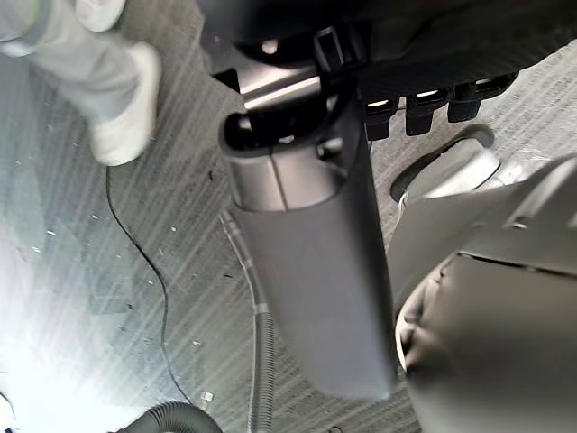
<question>Could you figure out which of pixel [546, 322] and pixel [149, 172] is farther away?
a. pixel [149, 172]
b. pixel [546, 322]</question>
<answer>a.</answer>
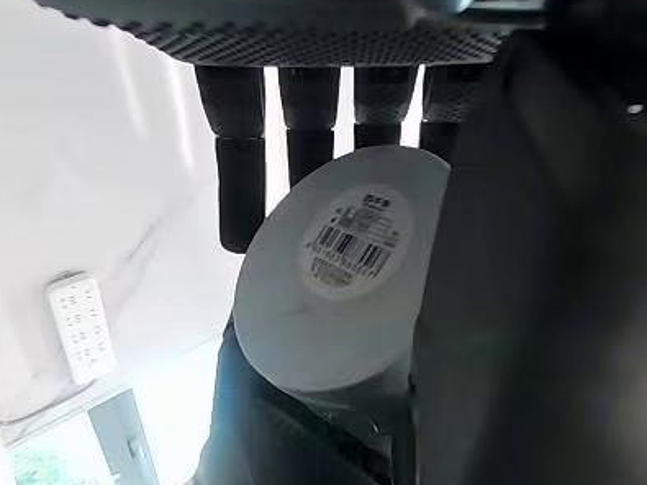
<question>Could you figure out which of pixel [231, 366] and pixel [69, 179] is farther away?
a. pixel [231, 366]
b. pixel [69, 179]</question>
<answer>b.</answer>
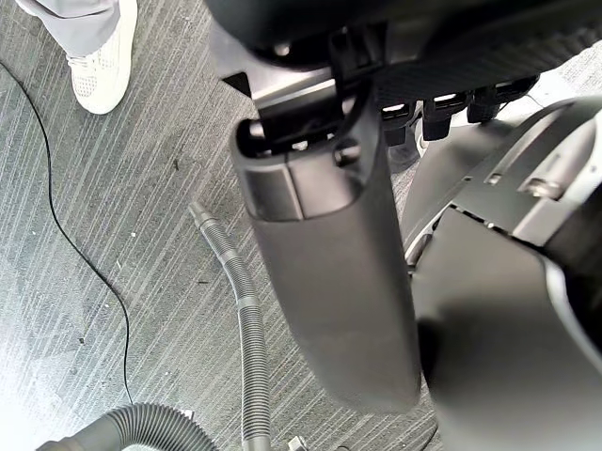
<question>Could you figure out which of pixel [546, 185] and pixel [143, 232] is farther away?
a. pixel [546, 185]
b. pixel [143, 232]</question>
<answer>b.</answer>
